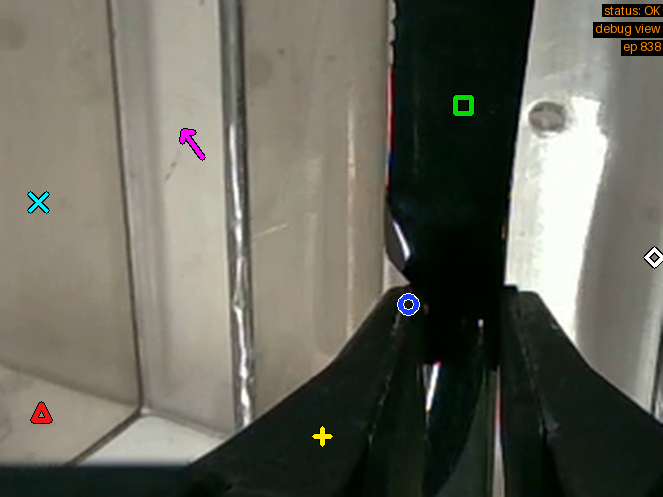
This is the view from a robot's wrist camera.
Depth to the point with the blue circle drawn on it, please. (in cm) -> 13.7
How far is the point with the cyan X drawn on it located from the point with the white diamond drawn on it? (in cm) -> 17.6
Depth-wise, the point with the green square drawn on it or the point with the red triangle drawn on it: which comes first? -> point with the green square drawn on it
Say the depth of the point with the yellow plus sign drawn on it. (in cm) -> 9.0
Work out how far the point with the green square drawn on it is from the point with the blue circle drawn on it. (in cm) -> 3.0
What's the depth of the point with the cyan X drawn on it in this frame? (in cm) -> 28.1
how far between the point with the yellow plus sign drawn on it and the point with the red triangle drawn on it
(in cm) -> 21.8
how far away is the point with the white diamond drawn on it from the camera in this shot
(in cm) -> 19.4
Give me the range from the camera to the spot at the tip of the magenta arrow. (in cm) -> 24.7
